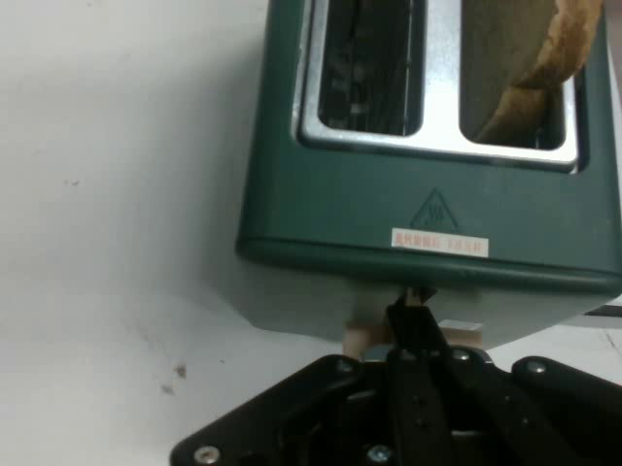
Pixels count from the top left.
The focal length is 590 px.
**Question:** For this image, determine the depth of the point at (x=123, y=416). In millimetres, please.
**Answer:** 321 millimetres.

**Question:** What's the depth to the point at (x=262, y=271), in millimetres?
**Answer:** 194 millimetres.

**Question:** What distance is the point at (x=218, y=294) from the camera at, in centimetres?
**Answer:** 34.4 centimetres.

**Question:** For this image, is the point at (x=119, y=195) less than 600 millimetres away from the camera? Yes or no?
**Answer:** Yes.

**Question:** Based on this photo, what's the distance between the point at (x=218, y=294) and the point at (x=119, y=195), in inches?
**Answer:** 3.5 inches.

